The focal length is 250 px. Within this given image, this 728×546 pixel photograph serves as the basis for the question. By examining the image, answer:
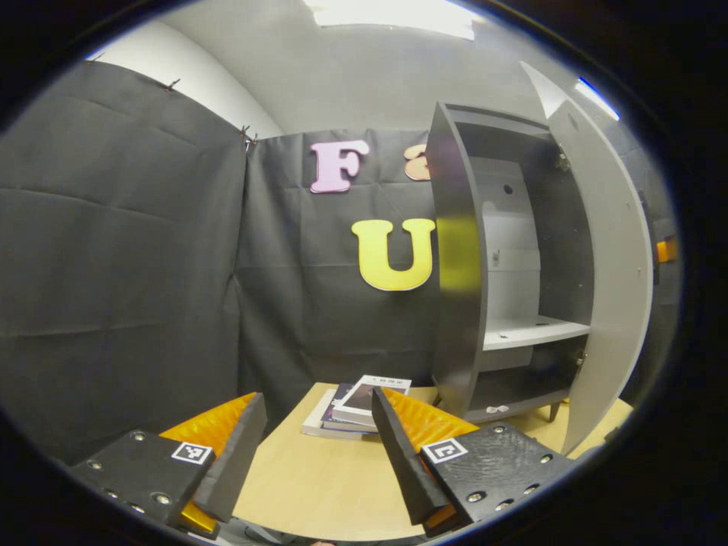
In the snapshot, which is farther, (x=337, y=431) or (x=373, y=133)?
(x=373, y=133)

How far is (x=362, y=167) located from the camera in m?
1.11

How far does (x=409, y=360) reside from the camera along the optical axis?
102.1cm

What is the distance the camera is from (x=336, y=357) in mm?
1034

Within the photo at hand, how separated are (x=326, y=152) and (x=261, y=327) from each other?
3.459 ft

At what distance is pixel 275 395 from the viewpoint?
103.5 centimetres

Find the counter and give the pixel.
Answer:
[318, 485]

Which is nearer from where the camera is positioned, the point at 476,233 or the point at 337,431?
the point at 476,233

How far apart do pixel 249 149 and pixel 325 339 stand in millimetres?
1227

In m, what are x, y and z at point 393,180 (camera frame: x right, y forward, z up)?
(0.161, 1.094, 0.505)

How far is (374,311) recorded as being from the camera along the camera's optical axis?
1.04 m

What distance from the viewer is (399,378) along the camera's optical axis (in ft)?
3.35

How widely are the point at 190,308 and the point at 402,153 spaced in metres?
1.26

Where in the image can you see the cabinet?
(515, 265)

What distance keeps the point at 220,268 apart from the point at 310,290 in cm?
41.3

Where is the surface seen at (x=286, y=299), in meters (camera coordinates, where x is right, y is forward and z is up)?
(-0.346, 1.041, -0.135)

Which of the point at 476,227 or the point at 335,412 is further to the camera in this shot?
the point at 335,412

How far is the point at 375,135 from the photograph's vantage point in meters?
1.14

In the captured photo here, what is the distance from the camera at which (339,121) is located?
241.2cm
